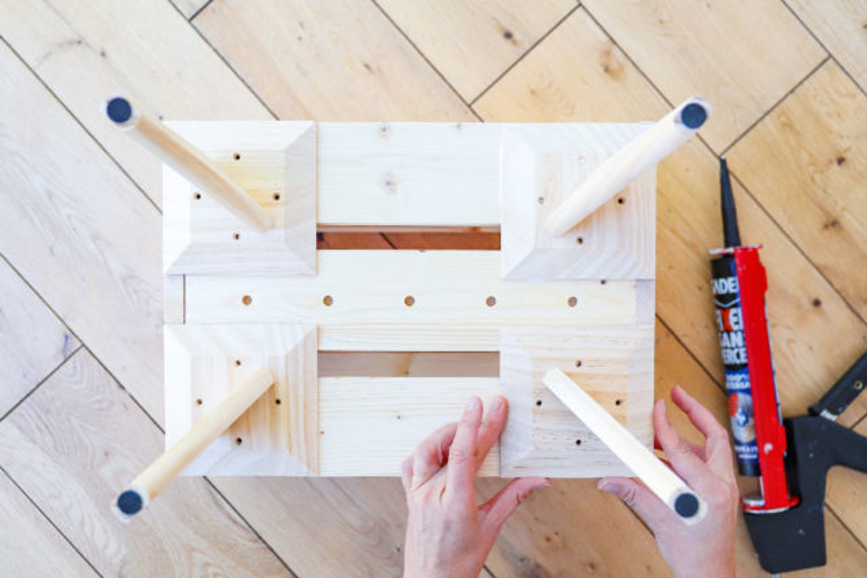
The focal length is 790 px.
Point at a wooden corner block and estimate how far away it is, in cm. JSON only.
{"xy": [590, 369], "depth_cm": 57.2}
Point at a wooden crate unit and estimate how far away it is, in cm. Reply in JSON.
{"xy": [405, 292], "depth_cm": 57.6}
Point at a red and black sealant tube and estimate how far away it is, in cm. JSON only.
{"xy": [749, 361], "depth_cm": 65.6}
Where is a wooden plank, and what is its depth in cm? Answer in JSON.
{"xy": [410, 300], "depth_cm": 57.8}
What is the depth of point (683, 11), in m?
0.697
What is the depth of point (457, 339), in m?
0.575
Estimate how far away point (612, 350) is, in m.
0.574
